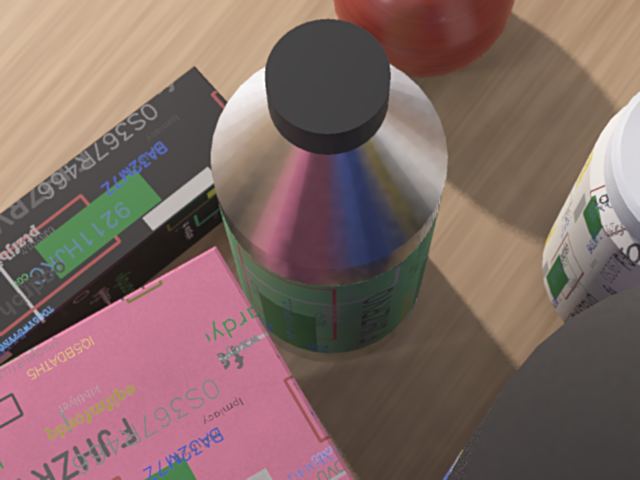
Question: Please compare the bottle near <330, 191> and the surface at <207, 178> and say which is nearer to the camera.
A. the bottle near <330, 191>
B. the surface at <207, 178>
Answer: A

Question: I'm trying to tell which is farther from the camera, the surface at <349, 64> or the surface at <307, 320>.
A. the surface at <349, 64>
B. the surface at <307, 320>
Answer: B

Question: Seen from the camera, which is farther off, the surface at <151, 398> or the surface at <437, 433>?
A. the surface at <151, 398>
B. the surface at <437, 433>
Answer: B

Question: In this picture, how far from the camera is the surface at <253, 23>?
A. 24.3 cm
B. 185.5 cm
C. 47.9 cm
D. 94.3 cm
Answer: C

